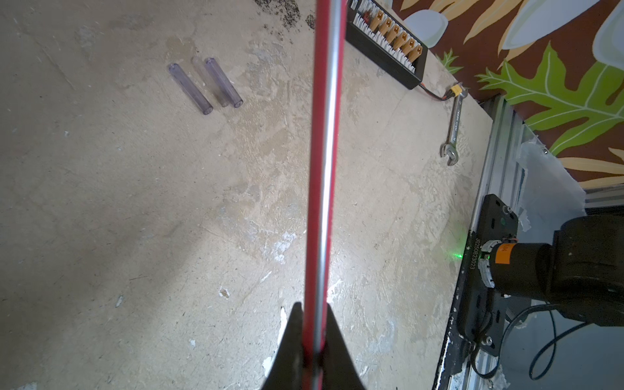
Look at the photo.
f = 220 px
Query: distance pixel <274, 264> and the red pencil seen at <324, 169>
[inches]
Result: 7
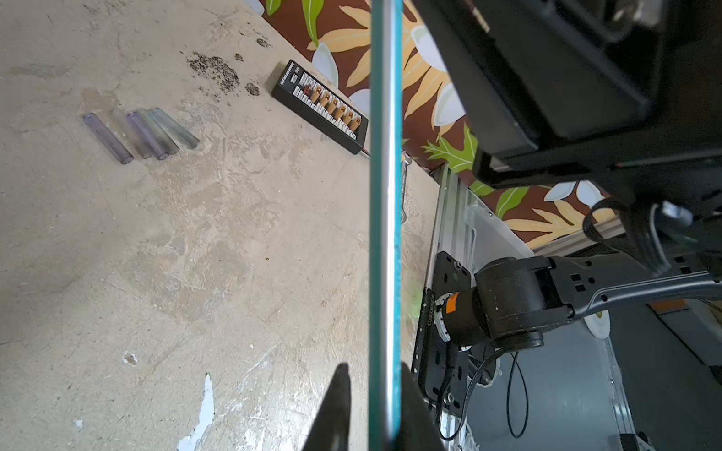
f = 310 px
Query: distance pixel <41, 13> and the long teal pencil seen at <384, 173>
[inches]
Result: 16
